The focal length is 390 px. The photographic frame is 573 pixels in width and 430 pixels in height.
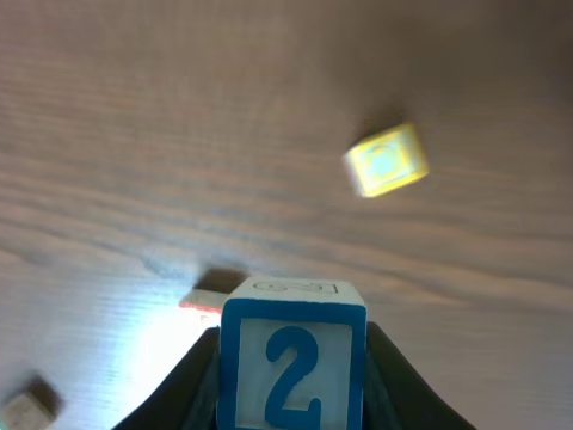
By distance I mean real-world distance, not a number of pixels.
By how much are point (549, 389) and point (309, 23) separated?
279mm

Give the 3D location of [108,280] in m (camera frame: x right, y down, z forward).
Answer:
(-0.117, 0.043, 0.253)

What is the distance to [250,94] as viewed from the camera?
242 mm

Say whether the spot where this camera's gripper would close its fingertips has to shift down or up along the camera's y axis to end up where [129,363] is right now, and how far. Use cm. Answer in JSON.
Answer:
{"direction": "down", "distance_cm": 6.4}

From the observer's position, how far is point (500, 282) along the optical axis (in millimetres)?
245

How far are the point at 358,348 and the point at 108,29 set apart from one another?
25.4cm

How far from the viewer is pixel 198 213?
0.248m

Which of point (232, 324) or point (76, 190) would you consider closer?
point (232, 324)

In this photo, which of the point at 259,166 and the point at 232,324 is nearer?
the point at 232,324

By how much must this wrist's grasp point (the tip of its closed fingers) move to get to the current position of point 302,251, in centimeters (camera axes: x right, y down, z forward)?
(1.1, -1.1, 15.3)

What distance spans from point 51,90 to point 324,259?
0.676 feet

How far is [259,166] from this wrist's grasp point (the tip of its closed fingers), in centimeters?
16.4

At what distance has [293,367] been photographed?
77 mm

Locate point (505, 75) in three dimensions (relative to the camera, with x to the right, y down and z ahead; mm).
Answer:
(135, -86, 237)

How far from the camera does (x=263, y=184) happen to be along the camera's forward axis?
246 millimetres

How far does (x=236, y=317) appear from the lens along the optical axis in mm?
79

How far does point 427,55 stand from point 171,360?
25.4 cm

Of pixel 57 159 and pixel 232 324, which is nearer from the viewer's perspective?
pixel 232 324

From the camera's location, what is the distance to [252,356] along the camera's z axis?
7.8cm

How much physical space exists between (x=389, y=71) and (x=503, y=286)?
0.502 feet

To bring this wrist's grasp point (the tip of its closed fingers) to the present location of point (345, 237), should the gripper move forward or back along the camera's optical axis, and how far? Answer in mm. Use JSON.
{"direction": "forward", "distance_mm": 151}

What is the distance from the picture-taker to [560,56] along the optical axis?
235 mm

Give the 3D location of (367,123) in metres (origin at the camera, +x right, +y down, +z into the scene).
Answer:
(0.050, -0.057, 0.241)

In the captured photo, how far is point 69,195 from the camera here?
0.250 metres

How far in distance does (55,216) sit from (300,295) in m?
0.229
